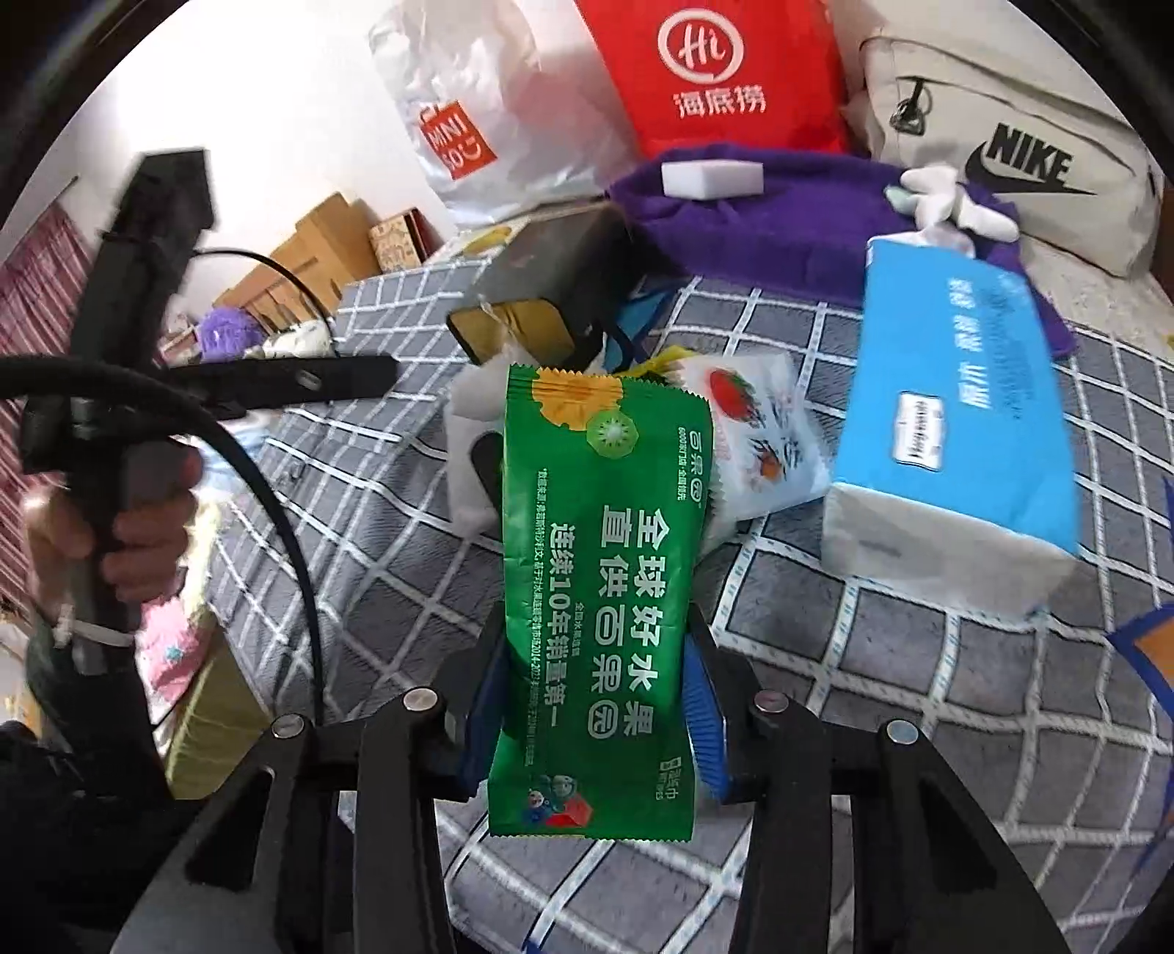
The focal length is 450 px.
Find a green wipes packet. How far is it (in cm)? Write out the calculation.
Pixel: (599, 588)
Edge pixels: (504, 600), (688, 610)
Apparent span = √((688 - 504)² + (610 - 600)²) = 184 px
Physical span ≈ 4.3 cm
Depth = focal length × physical span / apparent span = 450 × 4.3 / 184 = 10.5 cm
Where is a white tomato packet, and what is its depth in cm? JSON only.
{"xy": [756, 434], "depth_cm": 15.4}
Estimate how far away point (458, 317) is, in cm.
23.7
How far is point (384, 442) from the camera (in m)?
0.282
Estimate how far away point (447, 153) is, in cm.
38.3
